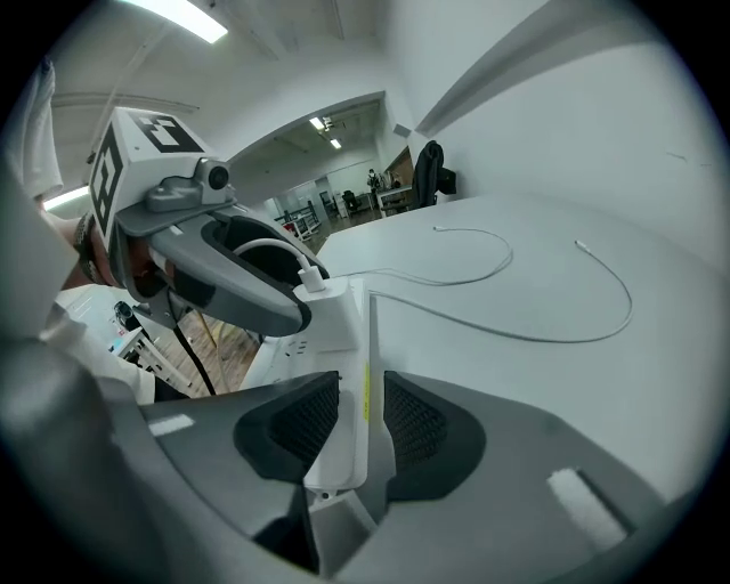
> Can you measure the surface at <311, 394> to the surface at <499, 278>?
238 millimetres
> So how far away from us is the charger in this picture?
113 millimetres
